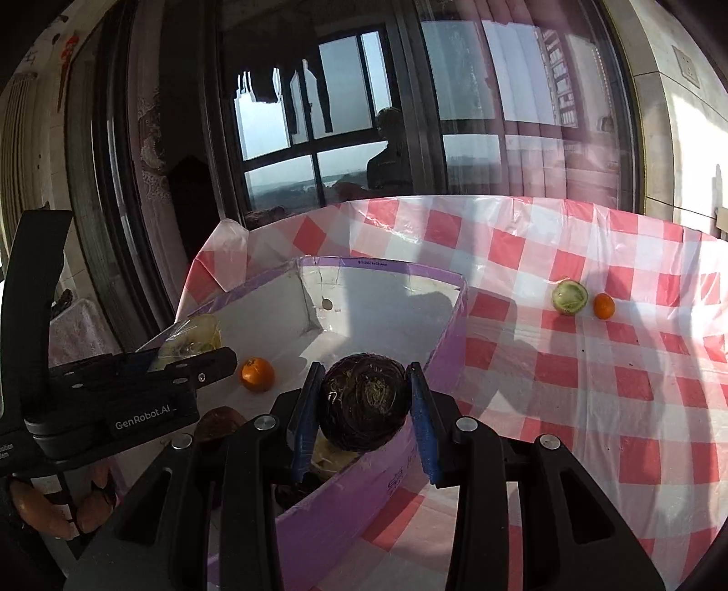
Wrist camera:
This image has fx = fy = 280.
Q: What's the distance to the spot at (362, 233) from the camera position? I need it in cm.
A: 49.2 centimetres
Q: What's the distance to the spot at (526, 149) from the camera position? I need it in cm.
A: 54.1 centimetres
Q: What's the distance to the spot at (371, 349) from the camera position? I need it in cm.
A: 36.2 centimetres
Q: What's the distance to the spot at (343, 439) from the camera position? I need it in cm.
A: 9.6 centimetres
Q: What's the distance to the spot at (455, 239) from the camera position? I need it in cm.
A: 43.9 centimetres
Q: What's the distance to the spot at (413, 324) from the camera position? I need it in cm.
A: 32.1 centimetres
